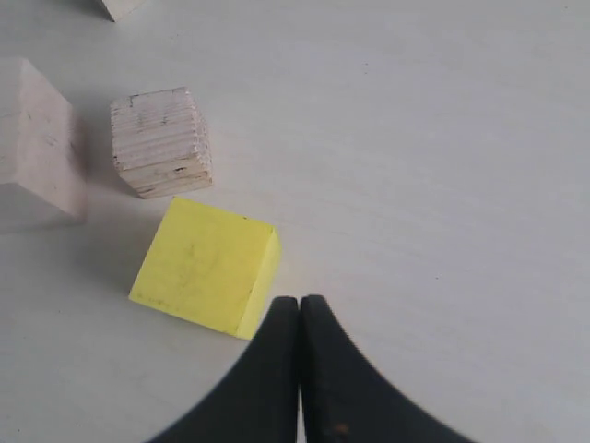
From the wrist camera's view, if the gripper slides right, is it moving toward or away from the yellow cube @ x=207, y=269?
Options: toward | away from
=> away from
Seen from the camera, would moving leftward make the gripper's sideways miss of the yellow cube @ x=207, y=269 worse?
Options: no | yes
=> no
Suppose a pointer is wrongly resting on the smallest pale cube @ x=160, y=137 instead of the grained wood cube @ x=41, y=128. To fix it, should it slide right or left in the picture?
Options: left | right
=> left
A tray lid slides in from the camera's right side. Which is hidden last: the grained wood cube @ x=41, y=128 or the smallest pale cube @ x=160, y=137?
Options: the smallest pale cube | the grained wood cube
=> the grained wood cube
